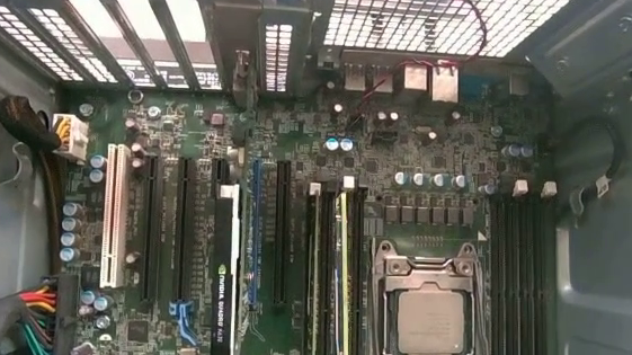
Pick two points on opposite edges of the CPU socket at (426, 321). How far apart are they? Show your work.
Physical size ≈ 7.5 cm
Edges: (370, 321), (484, 321)
Apparent size = 484 − 370 = 114 px
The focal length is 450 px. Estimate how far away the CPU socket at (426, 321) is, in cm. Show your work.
Depth = focal length × physical size ÷ apparent size = 450 × 7.5 ÷ 114 = 29.6 cm
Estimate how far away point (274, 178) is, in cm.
28.8
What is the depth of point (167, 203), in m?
0.281
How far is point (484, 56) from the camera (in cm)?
27.0
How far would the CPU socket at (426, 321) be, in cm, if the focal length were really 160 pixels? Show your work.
Depth = focal length × physical size ÷ apparent size = 160 × 7.5 ÷ 114 = 10.5 cm
